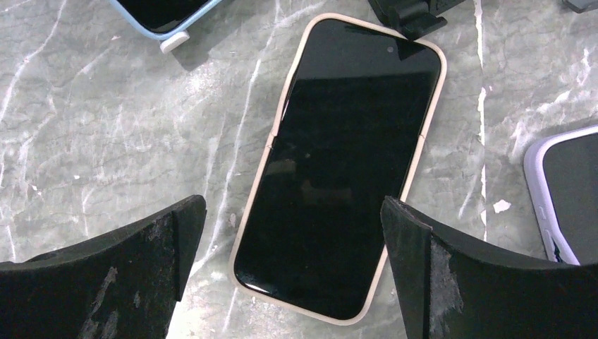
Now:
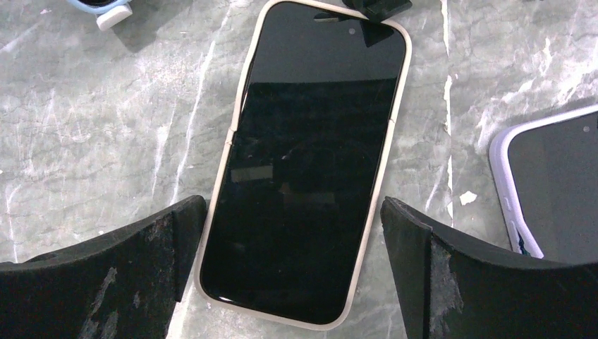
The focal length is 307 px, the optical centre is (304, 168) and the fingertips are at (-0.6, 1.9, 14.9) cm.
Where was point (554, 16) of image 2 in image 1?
[593, 27]
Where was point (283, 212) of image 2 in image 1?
[314, 211]
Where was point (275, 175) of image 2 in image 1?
[311, 180]
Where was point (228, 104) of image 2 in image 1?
[272, 117]
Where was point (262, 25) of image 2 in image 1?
[306, 41]
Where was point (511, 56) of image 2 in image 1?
[547, 67]
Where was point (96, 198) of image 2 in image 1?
[155, 201]
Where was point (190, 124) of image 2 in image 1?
[238, 135]
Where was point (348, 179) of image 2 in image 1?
[379, 184]
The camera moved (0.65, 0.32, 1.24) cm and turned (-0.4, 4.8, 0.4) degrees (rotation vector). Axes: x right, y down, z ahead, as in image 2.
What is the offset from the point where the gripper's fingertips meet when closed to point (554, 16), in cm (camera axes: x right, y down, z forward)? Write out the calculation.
Same point in image 1: (593, 27)
Lens distortion: small
Without the rotation = (593, 27) rotated by (0.4, -4.8, -0.4) degrees = (548, 33)
Disparity in y = 33 - 16 = 17 px
Pixels from centre = 33 - 168 = -135 px
Depth = (focal length · move down - pixels from centre · move ahead) / disparity = (307 · 0.32 - (-135) · 1.24) / 17 = (98.24 - (-167.4)) / 17 = 265.64 / 17 = 15.6 cm
Right of the camera ≈ 12.9 cm
Down from the camera ≈ -7.8 cm
Offset = (right, down, depth) - fingertips = (12.9, -7.8, 15.6) - (-0.6, 1.9, 14.9) = (13.5, -9.7, 0.7) cm
If I closed now, would that point be between the fingertips? no
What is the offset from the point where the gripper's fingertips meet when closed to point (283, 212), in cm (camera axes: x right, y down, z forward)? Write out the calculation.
Same point in image 1: (314, 211)
Lens distortion: small
Without the rotation = (314, 211) rotated by (0.4, -4.8, -0.4) degrees = (289, 209)
Disparity in x = 289 - 283 = 6 px, too small to triangulate
Estimated depth ≈ 15.0 cm
Right of the camera = (x - centre x) · depth / focal length = (283 - 304) · 15.0 / 307 = -1.0 cm
Down from the camera = (y - centre y) · depth / focal length = (212 - 168) · 15.0 / 307 = 2.1 cm
Offset = (right, down, depth) - fingertips = (-1.0, 2.1, 15.0) - (-0.6, 1.9, 14.9) = (-0.4, 0.2, 0.1) cm
If I closed now, would that point be between the fingertips? yes
